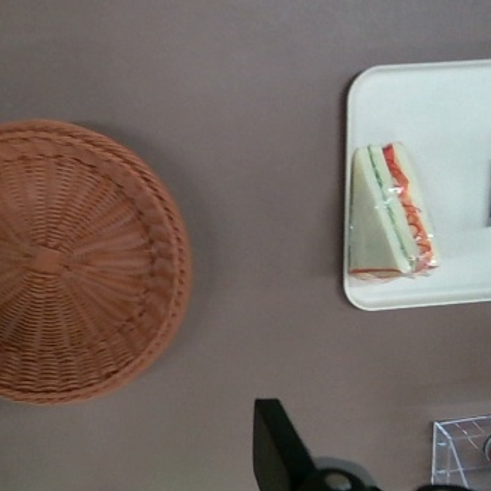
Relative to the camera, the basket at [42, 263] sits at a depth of 58 centimeters.
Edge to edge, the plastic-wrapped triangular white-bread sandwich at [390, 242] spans 8 centimeters.
